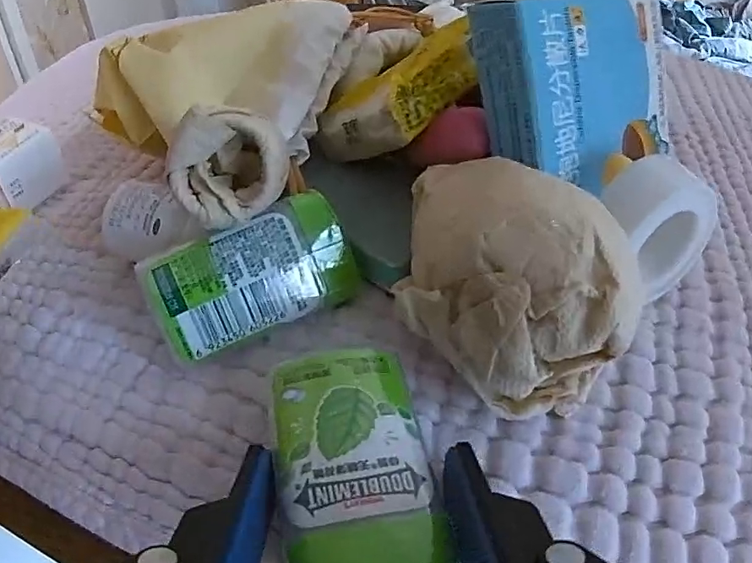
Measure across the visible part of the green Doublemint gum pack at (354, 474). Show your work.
Physical size ≈ 3.3 cm
Edges: (276, 495), (426, 455)
Size in the image = √((426 − 276)² + (495 − 455)²) = 155 px
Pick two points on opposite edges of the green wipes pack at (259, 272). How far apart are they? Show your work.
Physical size ≈ 6.3 cm
Edges: (155, 315), (346, 237)
Size in the image = √((346 − 155)² + (315 − 237)²) = 206 px
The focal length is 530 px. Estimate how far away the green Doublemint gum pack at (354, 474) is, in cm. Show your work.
Depth = focal length × physical size ÷ size in the image = 530 × 3.3 ÷ 155 = 11.3 cm
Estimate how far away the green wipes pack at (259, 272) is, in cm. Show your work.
Depth = focal length × physical size ÷ size in the image = 530 × 6.3 ÷ 206 = 16.2 cm
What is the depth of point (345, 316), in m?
0.169
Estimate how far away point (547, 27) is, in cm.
12.0
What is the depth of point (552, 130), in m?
0.135
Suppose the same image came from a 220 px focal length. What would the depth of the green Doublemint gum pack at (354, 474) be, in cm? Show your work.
Depth = focal length × physical size ÷ size in the image = 220 × 3.3 ÷ 155 = 4.7 cm
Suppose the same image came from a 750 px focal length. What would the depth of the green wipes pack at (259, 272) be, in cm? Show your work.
Depth = focal length × physical size ÷ size in the image = 750 × 6.3 ÷ 206 = 22.9 cm
